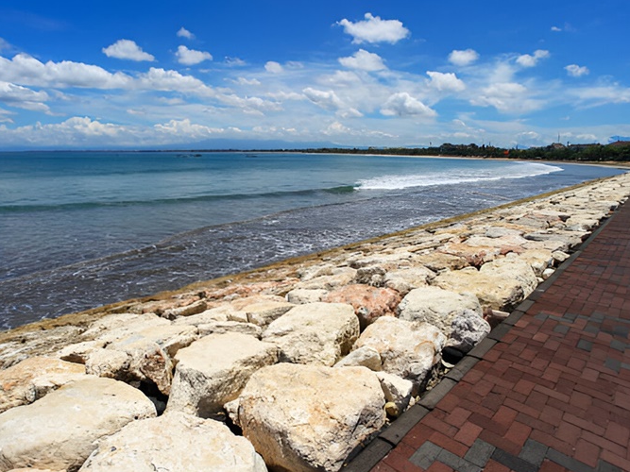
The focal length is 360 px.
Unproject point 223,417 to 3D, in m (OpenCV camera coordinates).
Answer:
(-0.70, 1.39, 2.70)

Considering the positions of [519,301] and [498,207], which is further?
[498,207]

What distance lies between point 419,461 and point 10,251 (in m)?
13.5

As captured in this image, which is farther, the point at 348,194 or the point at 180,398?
the point at 348,194

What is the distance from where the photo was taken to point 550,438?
2.44 m

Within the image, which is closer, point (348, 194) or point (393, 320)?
point (393, 320)

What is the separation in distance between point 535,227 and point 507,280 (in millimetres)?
5403

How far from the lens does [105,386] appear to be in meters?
2.59

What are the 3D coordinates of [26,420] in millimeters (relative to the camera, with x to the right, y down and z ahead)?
(-1813, 1161, 2146)

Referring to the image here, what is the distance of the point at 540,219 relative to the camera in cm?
1011

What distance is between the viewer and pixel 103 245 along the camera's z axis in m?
11.6

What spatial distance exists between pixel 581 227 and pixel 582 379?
6962 millimetres

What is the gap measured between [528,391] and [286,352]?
1.96 meters

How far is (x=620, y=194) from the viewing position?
54.9 ft

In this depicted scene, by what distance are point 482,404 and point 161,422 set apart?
228 centimetres

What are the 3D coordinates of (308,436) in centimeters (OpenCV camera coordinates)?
(-4, 120, 216)

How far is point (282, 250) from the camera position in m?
11.4

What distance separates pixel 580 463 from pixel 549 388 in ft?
2.55

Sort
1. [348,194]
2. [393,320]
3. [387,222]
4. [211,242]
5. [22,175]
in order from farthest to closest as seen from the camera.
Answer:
[22,175] → [348,194] → [387,222] → [211,242] → [393,320]

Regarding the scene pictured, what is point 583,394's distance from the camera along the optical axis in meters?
2.89

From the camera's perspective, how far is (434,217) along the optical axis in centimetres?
1723

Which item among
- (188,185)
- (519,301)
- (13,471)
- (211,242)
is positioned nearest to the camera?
(13,471)

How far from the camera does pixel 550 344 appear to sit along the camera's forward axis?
11.9ft
